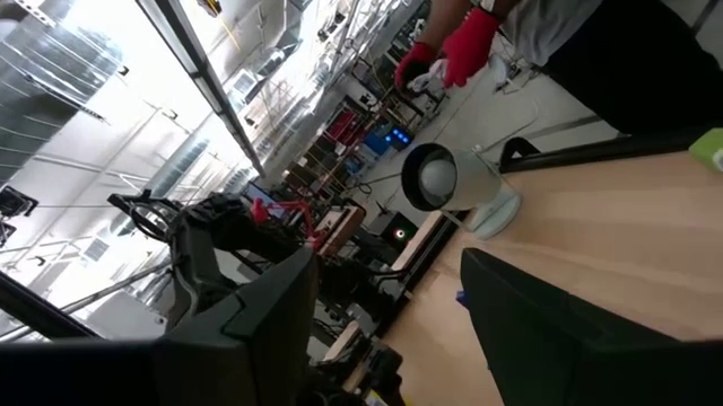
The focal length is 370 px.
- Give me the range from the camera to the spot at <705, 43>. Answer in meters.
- 1.87 m
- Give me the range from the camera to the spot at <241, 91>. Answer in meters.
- 4.66 m
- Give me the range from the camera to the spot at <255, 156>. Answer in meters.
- 4.93 m
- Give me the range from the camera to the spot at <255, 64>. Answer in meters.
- 4.72 m
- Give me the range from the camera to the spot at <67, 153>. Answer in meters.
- 3.08 m
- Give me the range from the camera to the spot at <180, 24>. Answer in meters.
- 2.22 m
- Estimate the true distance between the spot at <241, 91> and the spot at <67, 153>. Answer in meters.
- 2.10 m
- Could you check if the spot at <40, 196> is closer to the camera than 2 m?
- no
